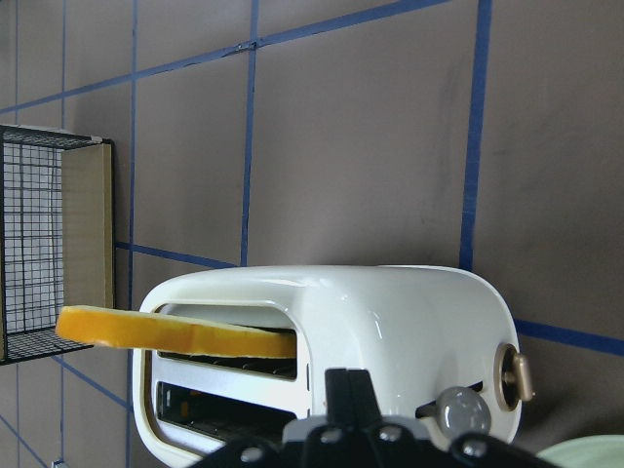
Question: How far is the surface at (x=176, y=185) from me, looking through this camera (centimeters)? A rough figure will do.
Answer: About 57 cm.

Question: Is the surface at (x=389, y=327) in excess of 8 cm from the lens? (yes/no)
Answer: Yes.

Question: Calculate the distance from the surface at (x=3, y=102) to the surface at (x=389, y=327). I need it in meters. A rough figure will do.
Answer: About 1.12 m.

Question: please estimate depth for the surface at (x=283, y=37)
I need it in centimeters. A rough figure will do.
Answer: About 45 cm.

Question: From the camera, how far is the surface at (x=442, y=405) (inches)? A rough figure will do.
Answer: About 8 in.

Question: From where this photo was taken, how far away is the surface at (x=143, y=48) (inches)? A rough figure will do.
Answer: About 24 in.

